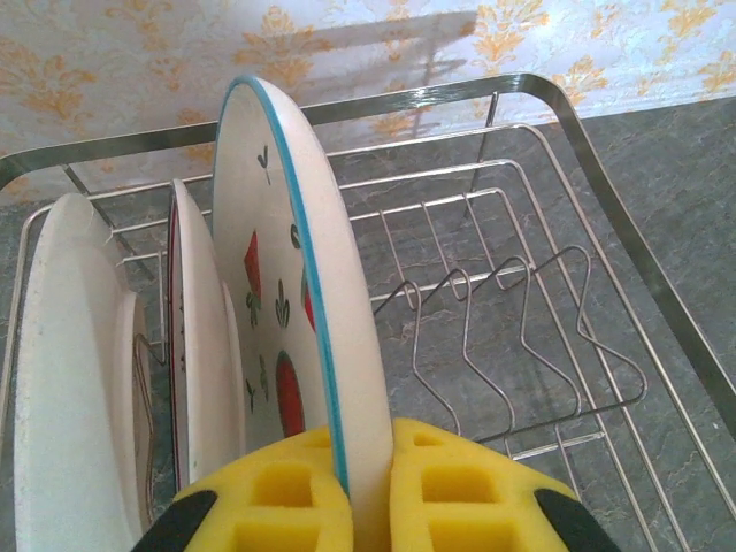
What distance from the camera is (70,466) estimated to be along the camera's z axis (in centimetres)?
11.1

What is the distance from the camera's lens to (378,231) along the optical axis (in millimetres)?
332

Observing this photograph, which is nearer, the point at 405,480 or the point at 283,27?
the point at 405,480

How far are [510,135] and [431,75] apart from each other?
0.098 meters

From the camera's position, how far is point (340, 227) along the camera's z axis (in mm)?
81

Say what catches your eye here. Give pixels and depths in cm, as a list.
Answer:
- red-striped plate (197, 346): 11.3 cm
- green-rimmed plate (69, 381): 11.6 cm
- dish rack (608, 198): 22.1 cm
- blue-edged watermelon plate (293, 265): 14.2 cm

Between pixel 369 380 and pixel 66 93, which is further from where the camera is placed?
pixel 66 93

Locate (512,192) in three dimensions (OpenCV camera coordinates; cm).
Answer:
(10.9, -6.2, 35.0)

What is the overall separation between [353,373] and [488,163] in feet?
0.802

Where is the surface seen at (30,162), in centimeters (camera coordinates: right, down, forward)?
(-17.2, -5.5, 22.4)

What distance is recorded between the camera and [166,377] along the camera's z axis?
10.69 inches

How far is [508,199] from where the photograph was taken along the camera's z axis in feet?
1.140

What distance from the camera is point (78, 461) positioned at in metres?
0.114

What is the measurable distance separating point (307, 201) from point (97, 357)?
0.299 feet

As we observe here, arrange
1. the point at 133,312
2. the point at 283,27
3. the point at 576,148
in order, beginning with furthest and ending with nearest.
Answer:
the point at 283,27 > the point at 576,148 > the point at 133,312

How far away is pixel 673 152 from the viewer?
0.371 meters

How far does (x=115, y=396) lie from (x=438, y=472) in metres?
0.110

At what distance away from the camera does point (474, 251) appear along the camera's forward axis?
327mm
